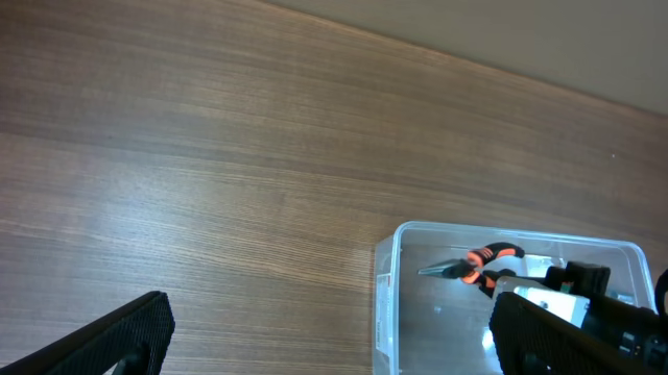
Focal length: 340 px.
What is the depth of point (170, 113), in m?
0.426
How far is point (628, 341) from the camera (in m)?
0.257
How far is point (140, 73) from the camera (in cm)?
43.3
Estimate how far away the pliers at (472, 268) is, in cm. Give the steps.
True size ≈ 4.5 cm
Endpoints: (467, 252), (481, 290)
Size in pixels = sqrt((481 - 467)^2 + (290 - 252)^2) = 40 px
Depth = focal length * true size / size in pixels = 340 * 4.5 / 40 = 38.2 cm
